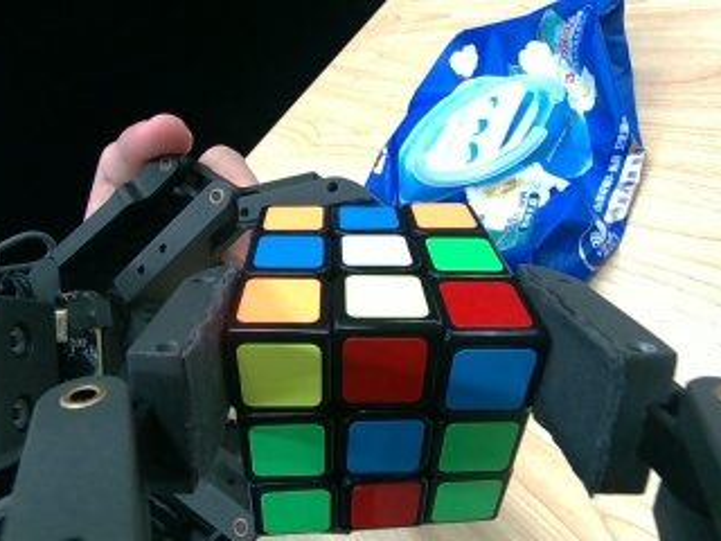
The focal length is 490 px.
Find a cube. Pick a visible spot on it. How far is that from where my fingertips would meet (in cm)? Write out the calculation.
Where the fingertips would meet: at (375, 299), depth ≈ 11.2 cm
Cube: at (379, 373), depth ≈ 8.1 cm
Ahead = object depth − fingertip depth = 8.1 − 11.2 = -3.1 cm
Right of the fingertips ≈ -0.2 cm
Down from the fingertips ≈ 1.0 cm
Total distance = √(ahead² + right² + down²) = √((-3.1)² + (-0.2)² + 1.0²) = 3.3 cm
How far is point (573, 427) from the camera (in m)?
0.077
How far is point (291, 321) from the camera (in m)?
0.079
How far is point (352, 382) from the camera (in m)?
0.082
